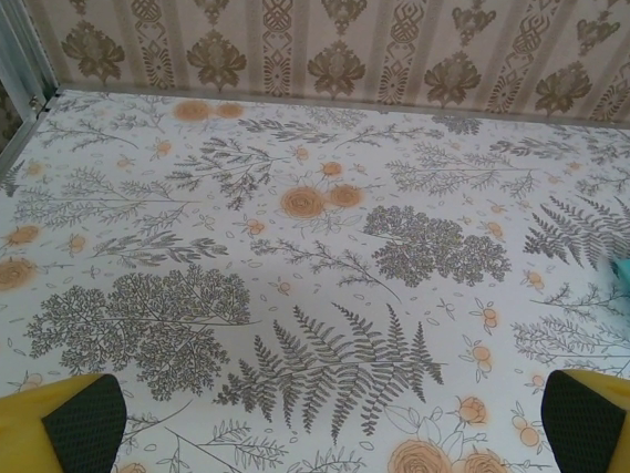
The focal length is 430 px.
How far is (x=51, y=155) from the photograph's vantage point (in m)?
0.423

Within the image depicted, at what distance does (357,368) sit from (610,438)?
0.796 feet

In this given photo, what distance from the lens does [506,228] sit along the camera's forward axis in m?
0.401

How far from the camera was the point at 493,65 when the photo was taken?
0.504 meters

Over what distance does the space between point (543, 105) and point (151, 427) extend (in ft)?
1.833

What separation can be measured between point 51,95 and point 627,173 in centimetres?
67.2

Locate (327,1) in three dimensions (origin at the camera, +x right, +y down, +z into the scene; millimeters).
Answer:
(13, -250, 455)

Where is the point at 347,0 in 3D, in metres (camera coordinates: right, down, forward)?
(0.034, -0.251, 0.454)

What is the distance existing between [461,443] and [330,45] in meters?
0.420

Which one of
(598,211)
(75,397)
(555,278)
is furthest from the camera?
(598,211)

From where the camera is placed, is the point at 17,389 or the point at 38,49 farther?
the point at 38,49

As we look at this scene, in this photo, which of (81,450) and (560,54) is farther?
(560,54)

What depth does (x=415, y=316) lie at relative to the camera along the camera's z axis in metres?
0.335

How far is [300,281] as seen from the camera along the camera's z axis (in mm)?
349

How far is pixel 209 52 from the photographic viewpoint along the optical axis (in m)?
0.501

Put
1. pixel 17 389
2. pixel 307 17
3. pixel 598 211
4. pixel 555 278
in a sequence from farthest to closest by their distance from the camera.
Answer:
pixel 307 17, pixel 598 211, pixel 555 278, pixel 17 389

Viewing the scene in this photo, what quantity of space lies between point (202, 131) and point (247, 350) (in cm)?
25.7

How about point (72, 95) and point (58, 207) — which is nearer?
point (58, 207)

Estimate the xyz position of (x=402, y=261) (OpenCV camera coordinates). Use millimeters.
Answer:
(75, 22, 368)

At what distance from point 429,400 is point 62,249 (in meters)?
0.309

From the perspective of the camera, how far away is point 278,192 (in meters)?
0.411

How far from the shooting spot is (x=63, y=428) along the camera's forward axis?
0.248ft

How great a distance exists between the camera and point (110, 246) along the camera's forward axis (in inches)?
14.14
